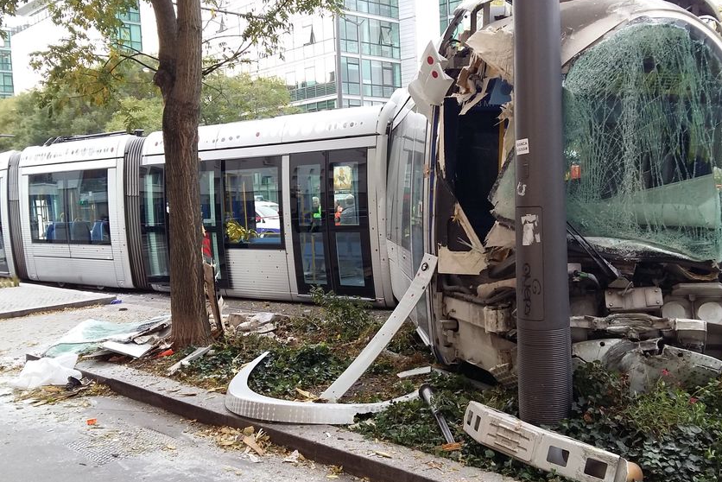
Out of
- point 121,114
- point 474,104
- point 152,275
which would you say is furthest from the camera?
point 152,275

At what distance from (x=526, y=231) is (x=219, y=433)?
2923 millimetres

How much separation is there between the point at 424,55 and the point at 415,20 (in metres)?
40.6

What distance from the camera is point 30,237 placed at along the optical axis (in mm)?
15441

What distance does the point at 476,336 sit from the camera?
5.16 metres

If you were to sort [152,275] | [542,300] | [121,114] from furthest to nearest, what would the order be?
[152,275]
[121,114]
[542,300]

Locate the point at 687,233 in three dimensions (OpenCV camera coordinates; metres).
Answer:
(2.16, -0.05, 4.37)

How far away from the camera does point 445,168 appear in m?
5.28

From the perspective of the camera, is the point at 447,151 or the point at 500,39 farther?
the point at 447,151

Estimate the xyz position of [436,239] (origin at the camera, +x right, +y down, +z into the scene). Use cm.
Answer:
(61, -1, 538)

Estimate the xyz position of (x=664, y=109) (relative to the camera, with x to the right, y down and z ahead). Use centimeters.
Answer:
(198, -86, 430)

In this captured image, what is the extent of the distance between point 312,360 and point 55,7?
7.08m

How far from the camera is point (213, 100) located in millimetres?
24732

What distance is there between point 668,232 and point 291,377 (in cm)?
334

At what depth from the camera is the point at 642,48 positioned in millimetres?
4288

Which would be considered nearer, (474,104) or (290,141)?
(474,104)

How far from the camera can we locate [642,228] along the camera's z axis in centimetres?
436

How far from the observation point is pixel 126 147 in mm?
13236

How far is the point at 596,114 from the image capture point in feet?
14.1

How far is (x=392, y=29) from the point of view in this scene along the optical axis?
1762 inches

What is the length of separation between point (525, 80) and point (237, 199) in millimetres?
8194

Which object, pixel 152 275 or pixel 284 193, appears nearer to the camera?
pixel 284 193

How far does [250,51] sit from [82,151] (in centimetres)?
610
